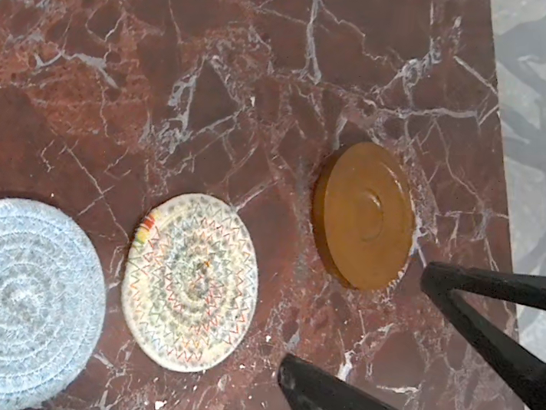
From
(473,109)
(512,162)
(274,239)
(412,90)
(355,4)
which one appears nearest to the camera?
(274,239)

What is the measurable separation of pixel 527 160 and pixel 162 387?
530 millimetres

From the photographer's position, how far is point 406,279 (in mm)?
502

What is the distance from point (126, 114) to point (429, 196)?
1.047 feet

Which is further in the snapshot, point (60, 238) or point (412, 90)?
point (412, 90)

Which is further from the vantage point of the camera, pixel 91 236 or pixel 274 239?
pixel 274 239

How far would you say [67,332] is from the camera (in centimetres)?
26.4

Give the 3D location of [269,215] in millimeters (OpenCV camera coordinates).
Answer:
(-7, 8, 388)

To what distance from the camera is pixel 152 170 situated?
319mm

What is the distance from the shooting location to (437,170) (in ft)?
1.788

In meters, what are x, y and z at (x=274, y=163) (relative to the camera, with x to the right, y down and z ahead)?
(-0.004, -0.027, 0.394)

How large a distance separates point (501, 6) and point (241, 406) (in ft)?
1.787

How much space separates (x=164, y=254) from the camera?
313 mm

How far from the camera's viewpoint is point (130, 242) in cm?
30.4

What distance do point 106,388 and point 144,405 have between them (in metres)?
0.029

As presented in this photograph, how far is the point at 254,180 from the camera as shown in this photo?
1.248 ft

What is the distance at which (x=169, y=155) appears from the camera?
0.329 metres

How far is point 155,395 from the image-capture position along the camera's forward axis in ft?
1.015

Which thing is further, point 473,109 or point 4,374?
point 473,109

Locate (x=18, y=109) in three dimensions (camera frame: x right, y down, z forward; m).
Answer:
(-0.137, -0.049, 0.258)

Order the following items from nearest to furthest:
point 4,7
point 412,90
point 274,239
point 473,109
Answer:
point 4,7 < point 274,239 < point 412,90 < point 473,109

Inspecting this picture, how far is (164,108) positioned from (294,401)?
188 millimetres

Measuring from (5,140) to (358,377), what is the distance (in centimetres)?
32.8
